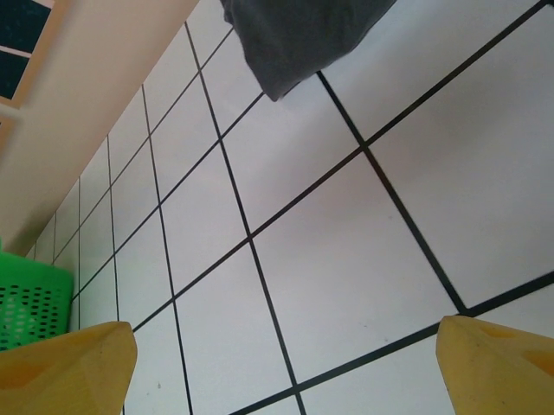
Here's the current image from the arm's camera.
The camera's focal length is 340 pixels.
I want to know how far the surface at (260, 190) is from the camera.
~24.4 centimeters
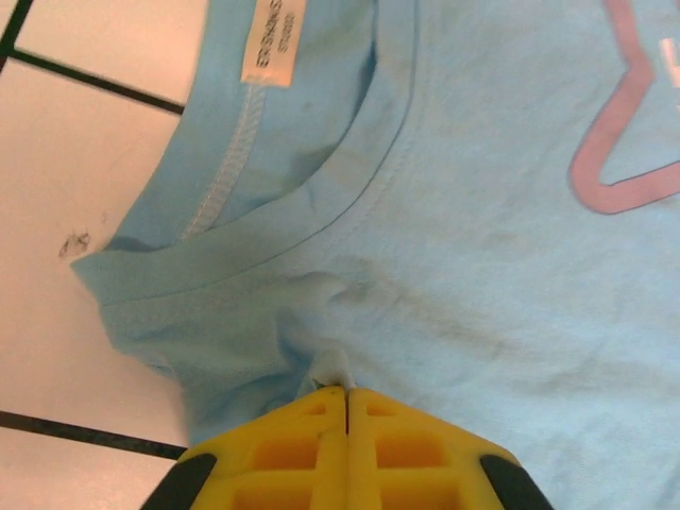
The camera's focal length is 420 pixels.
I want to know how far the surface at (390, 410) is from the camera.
~8.0 centimeters
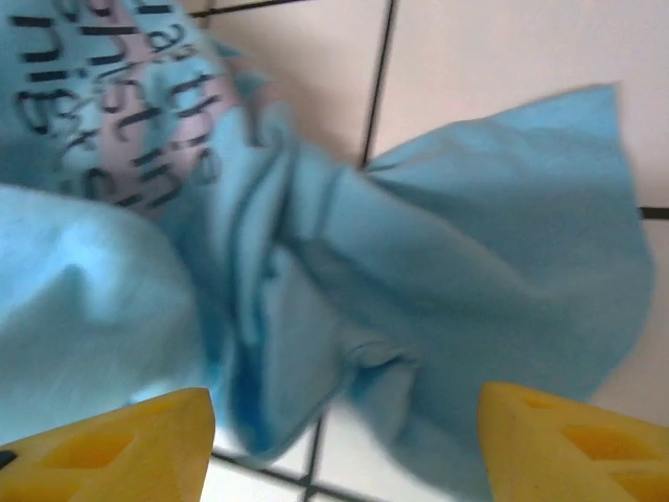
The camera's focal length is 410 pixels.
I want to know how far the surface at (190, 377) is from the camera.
~12.7 centimeters
